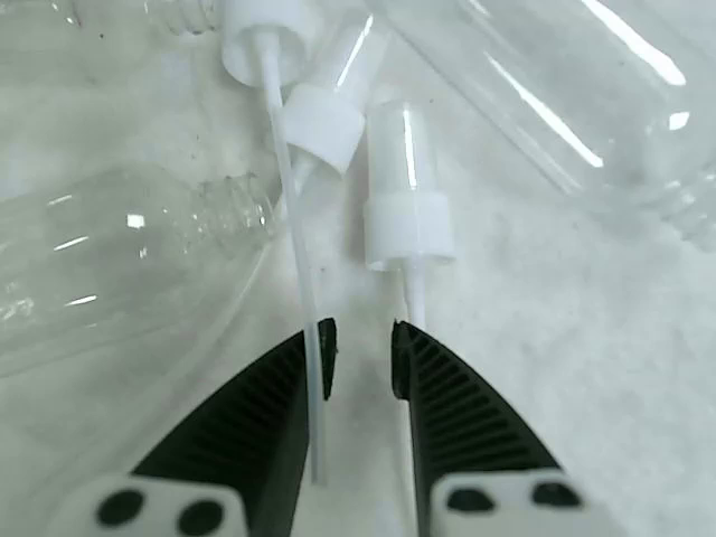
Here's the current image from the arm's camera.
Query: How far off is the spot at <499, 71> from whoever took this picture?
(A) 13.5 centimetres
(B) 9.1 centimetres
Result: A
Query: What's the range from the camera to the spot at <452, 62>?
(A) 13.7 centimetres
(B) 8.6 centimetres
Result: A
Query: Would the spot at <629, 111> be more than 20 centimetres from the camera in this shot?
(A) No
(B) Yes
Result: A
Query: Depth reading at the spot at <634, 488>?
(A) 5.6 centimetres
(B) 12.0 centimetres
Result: B
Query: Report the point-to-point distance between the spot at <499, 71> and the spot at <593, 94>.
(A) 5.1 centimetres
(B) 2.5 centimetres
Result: B
